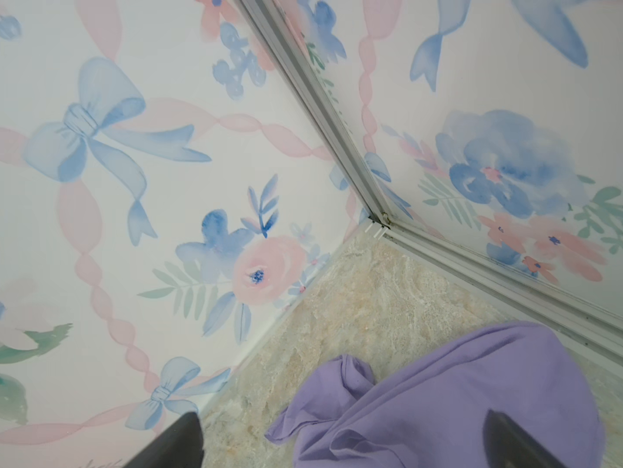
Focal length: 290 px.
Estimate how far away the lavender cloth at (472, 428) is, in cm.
29.0
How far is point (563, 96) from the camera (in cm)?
20.8
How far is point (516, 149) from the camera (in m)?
0.27
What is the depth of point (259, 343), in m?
0.56
